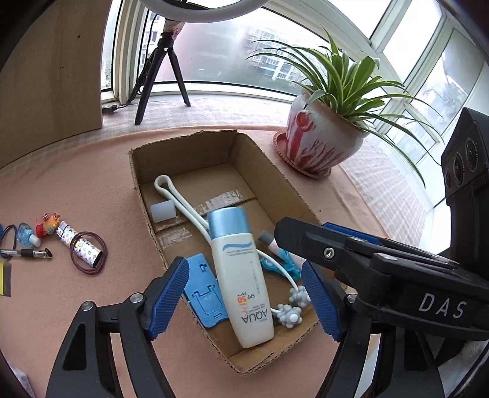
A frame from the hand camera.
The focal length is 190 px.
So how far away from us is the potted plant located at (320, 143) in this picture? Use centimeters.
I'd estimate 29.1 cm.

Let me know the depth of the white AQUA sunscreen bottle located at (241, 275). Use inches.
Its depth is about 6.4 in.

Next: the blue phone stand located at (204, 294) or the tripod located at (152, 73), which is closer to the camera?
Closer: the blue phone stand

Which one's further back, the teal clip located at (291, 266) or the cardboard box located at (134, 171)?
The teal clip is the more distant one.

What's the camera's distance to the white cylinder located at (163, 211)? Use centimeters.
20.7 cm from the camera.

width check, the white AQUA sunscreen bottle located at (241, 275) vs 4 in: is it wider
no

